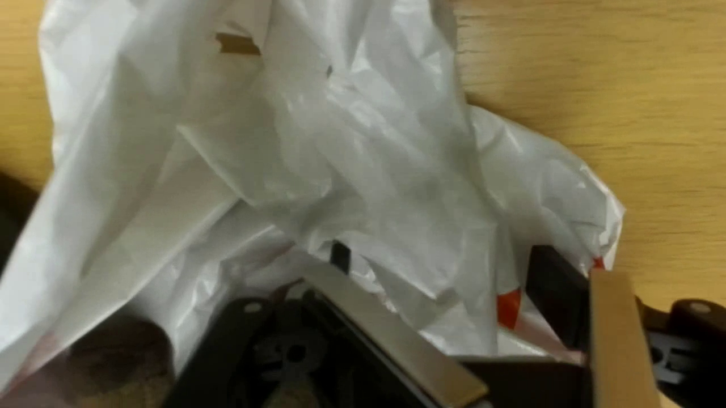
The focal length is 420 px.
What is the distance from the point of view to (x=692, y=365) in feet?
0.37

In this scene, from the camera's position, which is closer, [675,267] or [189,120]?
[189,120]

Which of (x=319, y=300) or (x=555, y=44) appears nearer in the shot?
(x=319, y=300)

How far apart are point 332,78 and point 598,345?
119mm

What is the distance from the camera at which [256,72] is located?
16.0cm

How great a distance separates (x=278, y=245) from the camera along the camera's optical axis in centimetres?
17.1

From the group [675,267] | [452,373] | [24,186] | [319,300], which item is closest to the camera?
[452,373]

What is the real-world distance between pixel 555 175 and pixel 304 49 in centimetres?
10.8

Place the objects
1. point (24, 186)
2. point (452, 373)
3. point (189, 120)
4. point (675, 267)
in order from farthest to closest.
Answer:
1. point (675, 267)
2. point (24, 186)
3. point (189, 120)
4. point (452, 373)

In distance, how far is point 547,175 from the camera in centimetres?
16.4

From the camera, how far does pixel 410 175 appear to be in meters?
0.15

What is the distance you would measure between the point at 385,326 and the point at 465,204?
0.07m

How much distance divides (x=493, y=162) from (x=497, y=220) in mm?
25

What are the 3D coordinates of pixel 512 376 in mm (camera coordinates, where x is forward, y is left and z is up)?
(89, -32, -37)

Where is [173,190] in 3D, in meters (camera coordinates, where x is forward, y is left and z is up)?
(0.153, 0.071, 0.006)

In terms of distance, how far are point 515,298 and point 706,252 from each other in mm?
122

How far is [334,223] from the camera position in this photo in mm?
161

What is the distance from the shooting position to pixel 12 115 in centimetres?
17.2

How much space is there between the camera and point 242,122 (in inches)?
6.13

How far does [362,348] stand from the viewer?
9.1 cm

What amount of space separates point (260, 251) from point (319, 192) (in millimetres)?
36

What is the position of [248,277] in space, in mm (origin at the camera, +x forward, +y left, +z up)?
(176, 49, -30)

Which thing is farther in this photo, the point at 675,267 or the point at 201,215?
the point at 675,267
